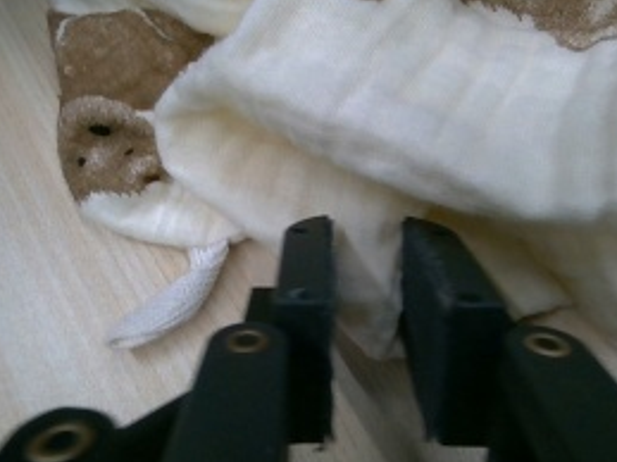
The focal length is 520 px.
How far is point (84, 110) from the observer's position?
11.9cm

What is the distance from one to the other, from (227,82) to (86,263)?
68 millimetres

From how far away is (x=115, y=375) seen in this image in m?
0.11

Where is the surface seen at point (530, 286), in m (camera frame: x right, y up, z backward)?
(0.040, -0.010, -0.092)

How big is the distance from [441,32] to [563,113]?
26 millimetres

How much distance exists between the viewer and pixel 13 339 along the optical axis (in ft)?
0.39

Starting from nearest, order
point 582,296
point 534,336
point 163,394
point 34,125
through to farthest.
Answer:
point 534,336 < point 582,296 < point 163,394 < point 34,125

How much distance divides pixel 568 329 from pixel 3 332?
0.12 metres

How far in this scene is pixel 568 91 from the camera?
0.291 ft

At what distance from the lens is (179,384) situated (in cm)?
11.2

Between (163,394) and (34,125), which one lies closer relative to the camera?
(163,394)

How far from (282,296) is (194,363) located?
0.05 m

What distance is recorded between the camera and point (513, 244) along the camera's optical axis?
90 millimetres

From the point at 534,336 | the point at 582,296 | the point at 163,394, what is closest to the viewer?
the point at 534,336

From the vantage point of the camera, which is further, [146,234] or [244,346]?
[146,234]

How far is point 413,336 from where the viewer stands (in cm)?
8.5

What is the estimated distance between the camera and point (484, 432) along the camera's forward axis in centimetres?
7.3

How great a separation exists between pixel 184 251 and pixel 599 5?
0.325 ft

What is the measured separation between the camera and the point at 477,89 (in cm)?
8.7

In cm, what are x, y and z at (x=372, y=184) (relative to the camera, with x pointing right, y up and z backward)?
(1.1, 0.8, -9.0)

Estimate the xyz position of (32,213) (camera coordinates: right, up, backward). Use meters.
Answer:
(-0.070, 0.005, -0.131)

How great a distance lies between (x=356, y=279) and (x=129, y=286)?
0.190ft

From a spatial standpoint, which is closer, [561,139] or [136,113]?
[561,139]
